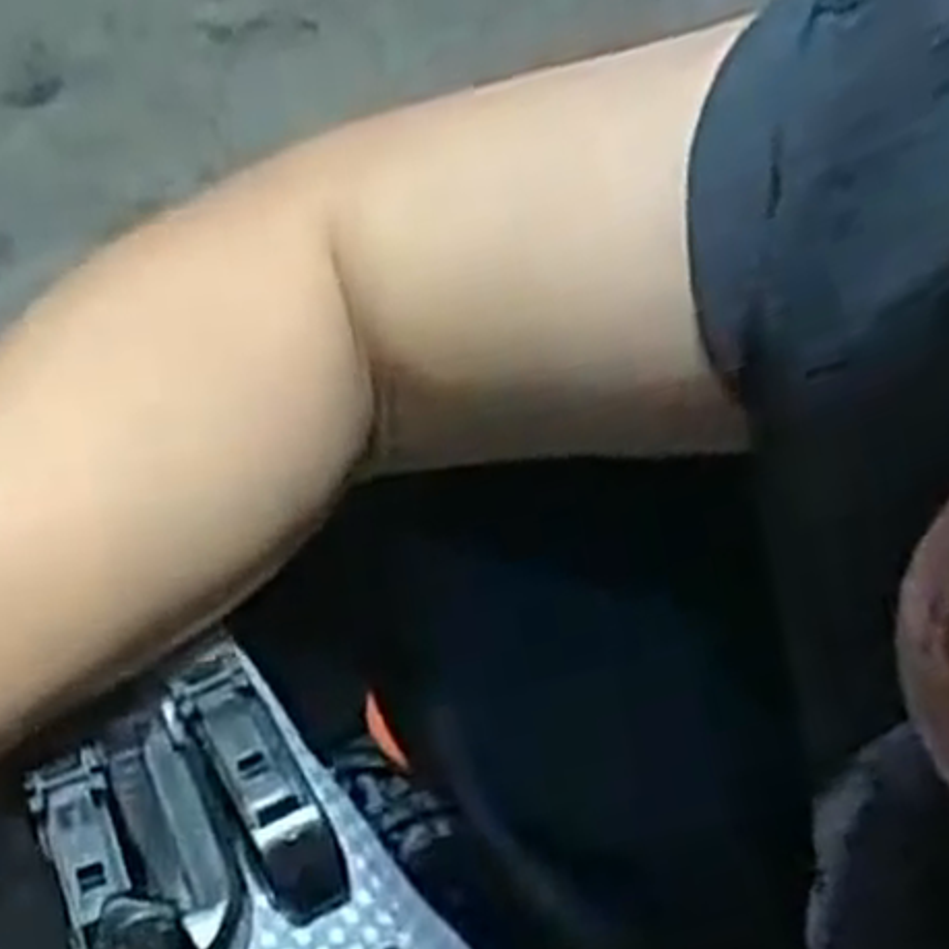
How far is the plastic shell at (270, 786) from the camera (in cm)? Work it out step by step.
Edge pixels: (200, 661), (327, 911)
Real span ≈ 5.7 cm
Span in the image = √((327 − 200)² + (911 − 661)²) = 280 px
Focal length ≈ 1620 px
Distance from the camera = focal length × real span / span in the image = 1620 × 5.7 / 280 = 33.0 cm
